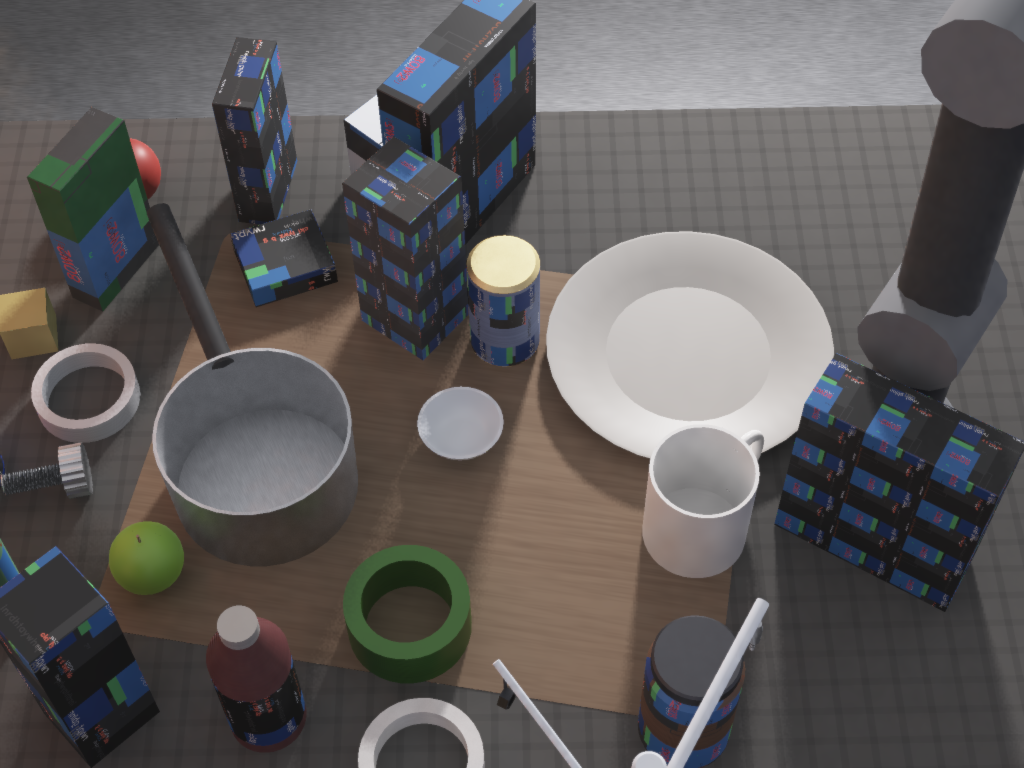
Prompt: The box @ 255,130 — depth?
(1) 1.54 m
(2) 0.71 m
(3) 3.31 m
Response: 1

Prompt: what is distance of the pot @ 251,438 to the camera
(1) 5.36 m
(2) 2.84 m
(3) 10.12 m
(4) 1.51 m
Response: 4

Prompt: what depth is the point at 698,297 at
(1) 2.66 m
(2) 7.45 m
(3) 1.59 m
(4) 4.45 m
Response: 3

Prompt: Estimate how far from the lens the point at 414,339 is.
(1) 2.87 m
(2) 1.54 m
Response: 2

